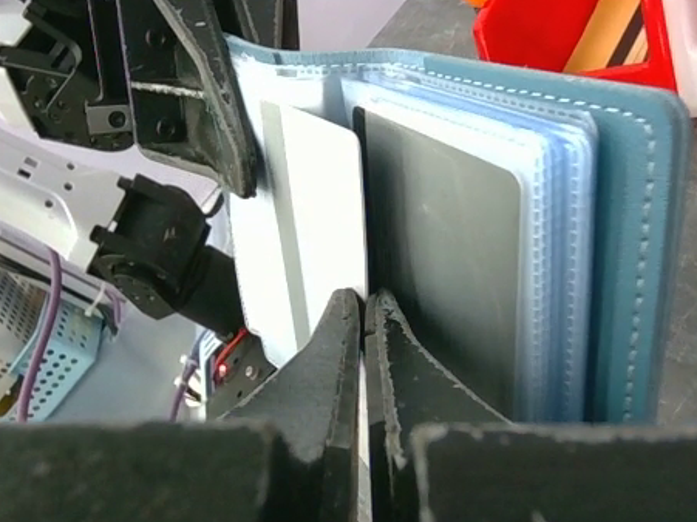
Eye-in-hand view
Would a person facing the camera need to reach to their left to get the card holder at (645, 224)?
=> yes
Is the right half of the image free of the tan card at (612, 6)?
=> no
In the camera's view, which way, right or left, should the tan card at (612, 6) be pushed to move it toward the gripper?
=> left
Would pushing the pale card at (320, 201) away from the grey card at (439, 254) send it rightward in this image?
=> no
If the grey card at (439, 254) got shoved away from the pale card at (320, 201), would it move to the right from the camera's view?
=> yes
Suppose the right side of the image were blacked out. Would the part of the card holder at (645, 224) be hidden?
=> yes
